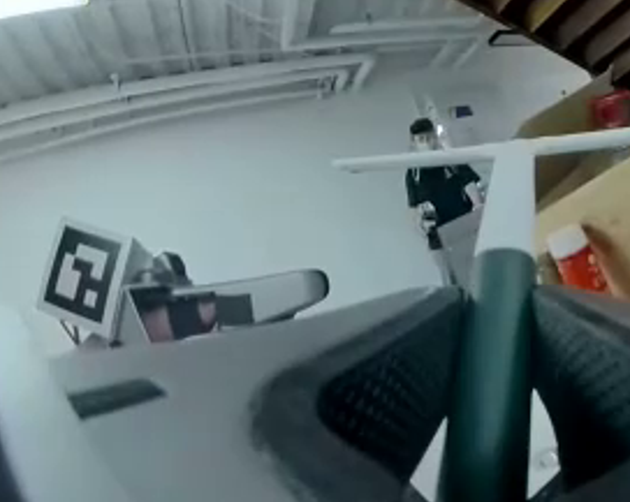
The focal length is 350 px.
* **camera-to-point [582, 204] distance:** 1.3 feet
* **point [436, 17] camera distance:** 7.3 feet
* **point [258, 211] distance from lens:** 8.8 feet
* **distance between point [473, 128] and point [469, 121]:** 0.3 feet
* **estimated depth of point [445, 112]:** 9.4 feet
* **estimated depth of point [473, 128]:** 9.4 feet
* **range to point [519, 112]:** 9.5 feet
